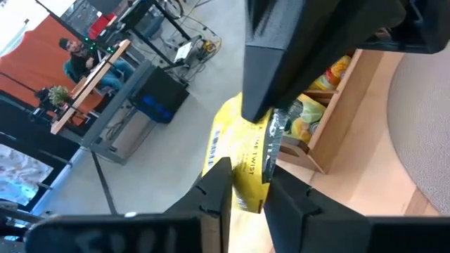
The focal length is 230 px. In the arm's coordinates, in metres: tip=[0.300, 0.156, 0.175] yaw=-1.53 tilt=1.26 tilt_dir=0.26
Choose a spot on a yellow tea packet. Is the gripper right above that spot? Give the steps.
Yellow tea packet: pixel (242, 158)
Where the gripper would land: (248, 168)
Gap right in the picture ≈ 0.002 m
Gap up in the picture ≈ -0.001 m
Picture right, in the arm's axes = (cos(yaw), sin(yaw)) = (cos(-1.53), sin(-1.53)) = (0.041, -0.999)
Picture up, in the arm's axes = (-sin(yaw), cos(yaw)) = (0.999, 0.041)
Move = gap right * picture right + gap up * picture up = 0.002 * (0.041, -0.999) + (-0.001) * (0.999, 0.041) = (-0.001, -0.002) m
Target = tip + move = (0.300, 0.156) + (-0.001, -0.002) = (0.299, 0.154) m
Distance to move = sqrt((-0.001)^2 + (-0.002)^2) = 0.002 m
Lined up (within 0.02 m)? 0.002 < 0.02, so yes
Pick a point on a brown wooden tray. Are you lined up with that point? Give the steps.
Brown wooden tray: pixel (330, 122)
Where the gripper would land: (248, 168)
Gap right in the picture ≈ 0.042 m
Gap up in the picture ≈ 0.121 m
Picture right, in the arm's axes = (cos(yaw), sin(yaw)) = (cos(-1.53), sin(-1.53)) = (0.041, -0.999)
Picture up, in the arm's axes = (-sin(yaw), cos(yaw)) = (0.999, 0.041)
Move = gap right * picture right + gap up * picture up = 0.042 * (0.041, -0.999) + 0.121 * (0.999, 0.041) = (0.123, -0.037) m
Target = tip + move = (0.300, 0.156) + (0.123, -0.037) = (0.423, 0.119) m
Distance to move = sqrt(0.123^2 + (-0.037)^2) = 0.128 m
Lined up (within 0.02 m)? 0.128 >= 0.02, so no
